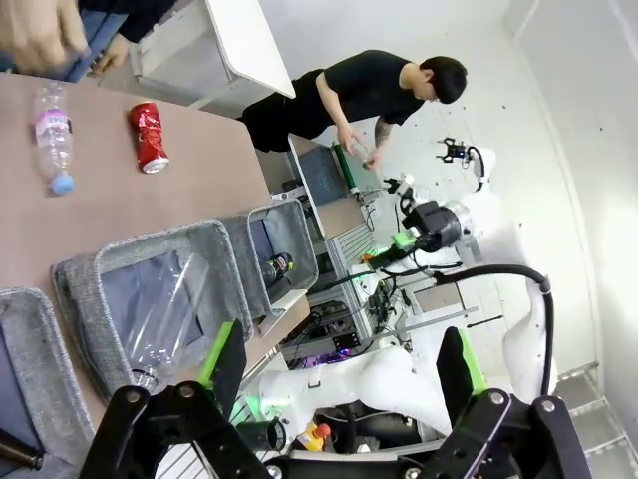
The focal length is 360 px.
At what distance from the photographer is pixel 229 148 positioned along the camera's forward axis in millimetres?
907

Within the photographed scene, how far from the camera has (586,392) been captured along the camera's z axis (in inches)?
113.42

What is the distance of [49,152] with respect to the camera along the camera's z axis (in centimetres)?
38.7

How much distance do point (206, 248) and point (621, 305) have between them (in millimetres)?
3242

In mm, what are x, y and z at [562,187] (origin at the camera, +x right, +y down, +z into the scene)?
(2204, -521, 2725)

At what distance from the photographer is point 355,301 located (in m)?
2.02

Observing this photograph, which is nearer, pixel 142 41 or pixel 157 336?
pixel 157 336

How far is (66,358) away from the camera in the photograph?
0.28 metres

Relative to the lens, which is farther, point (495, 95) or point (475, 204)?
point (495, 95)

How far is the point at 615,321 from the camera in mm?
2405

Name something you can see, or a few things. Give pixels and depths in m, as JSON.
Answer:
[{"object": "red can", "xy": [151, 137], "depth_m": 0.581}, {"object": "basket", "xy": [283, 239], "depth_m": 0.944}]

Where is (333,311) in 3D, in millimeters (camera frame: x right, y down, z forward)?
(88, 406, 2166)

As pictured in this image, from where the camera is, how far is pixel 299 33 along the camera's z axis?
245.6cm

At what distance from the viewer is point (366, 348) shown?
2047 millimetres

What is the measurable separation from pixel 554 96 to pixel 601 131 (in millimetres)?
633

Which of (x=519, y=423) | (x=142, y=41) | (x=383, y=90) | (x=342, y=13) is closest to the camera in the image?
(x=519, y=423)

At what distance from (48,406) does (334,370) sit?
27.24 inches

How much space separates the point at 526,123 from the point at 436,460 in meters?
3.44
